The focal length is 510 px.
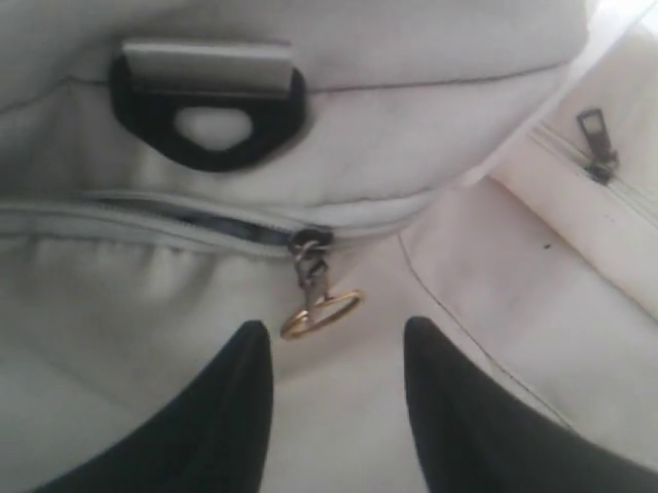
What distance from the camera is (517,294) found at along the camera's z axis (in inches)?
9.89

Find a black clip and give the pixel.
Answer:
[210,113]

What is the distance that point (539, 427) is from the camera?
7.2 cm

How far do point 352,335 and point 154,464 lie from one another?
0.171 metres

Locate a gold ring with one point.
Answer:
(320,313)

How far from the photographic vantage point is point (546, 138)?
0.854ft

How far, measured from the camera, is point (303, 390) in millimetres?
219

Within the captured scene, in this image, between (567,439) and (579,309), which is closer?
(567,439)

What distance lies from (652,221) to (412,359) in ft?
0.608

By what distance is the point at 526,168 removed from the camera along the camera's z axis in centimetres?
26.4

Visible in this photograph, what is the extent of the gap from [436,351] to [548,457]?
0.034 metres

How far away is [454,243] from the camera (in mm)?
259

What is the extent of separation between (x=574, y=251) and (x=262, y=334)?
205 millimetres

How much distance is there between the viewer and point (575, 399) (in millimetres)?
237

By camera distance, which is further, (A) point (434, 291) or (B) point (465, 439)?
(A) point (434, 291)

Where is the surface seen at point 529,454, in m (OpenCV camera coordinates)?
(0.026, 0.029, 0.065)

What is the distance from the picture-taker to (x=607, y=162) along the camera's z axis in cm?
24.7

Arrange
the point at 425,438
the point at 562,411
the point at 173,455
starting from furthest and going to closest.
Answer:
the point at 562,411
the point at 425,438
the point at 173,455

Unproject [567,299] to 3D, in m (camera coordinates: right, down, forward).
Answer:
(0.118, 0.038, 0.252)
